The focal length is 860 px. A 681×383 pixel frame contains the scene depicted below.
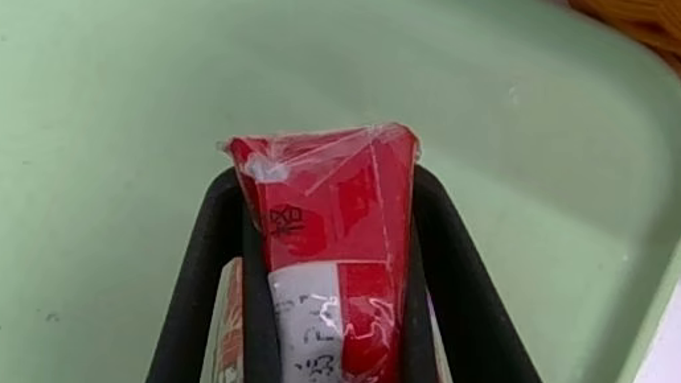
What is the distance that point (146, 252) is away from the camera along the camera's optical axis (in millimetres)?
202

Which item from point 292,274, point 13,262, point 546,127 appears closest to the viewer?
point 292,274

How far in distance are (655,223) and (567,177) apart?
0.073 ft

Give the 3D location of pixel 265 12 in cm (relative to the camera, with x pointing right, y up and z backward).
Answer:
(-2.0, 4.7, -22.9)

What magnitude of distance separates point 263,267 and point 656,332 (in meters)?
0.129

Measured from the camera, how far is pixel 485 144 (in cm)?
21.8

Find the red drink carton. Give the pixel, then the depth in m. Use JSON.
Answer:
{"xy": [332, 272], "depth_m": 0.109}

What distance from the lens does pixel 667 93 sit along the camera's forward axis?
213mm

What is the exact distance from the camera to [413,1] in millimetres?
230

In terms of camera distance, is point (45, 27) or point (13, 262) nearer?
point (13, 262)

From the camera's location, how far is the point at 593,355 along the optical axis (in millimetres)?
196

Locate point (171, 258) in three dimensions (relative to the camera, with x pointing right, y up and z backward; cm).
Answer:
(-4.1, -1.6, -20.2)

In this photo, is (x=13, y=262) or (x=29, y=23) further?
(x=29, y=23)

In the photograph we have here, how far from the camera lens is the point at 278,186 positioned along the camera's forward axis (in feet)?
0.381

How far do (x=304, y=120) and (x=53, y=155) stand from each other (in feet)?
0.209

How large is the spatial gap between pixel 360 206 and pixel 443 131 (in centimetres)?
10.8

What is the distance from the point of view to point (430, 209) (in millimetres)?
129

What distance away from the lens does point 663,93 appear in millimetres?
213
